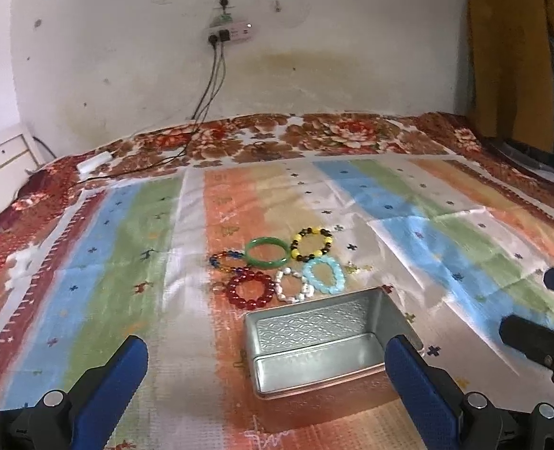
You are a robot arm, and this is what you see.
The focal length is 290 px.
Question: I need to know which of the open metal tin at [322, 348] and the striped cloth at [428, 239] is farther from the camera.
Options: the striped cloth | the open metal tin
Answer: the striped cloth

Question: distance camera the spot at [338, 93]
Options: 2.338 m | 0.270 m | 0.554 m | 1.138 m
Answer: 1.138 m

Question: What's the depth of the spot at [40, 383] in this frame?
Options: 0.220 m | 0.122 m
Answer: 0.220 m

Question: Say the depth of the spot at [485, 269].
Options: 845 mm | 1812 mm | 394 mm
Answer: 394 mm

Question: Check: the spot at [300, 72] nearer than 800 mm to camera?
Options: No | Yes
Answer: No

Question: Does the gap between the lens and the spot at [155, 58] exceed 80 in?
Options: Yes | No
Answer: No

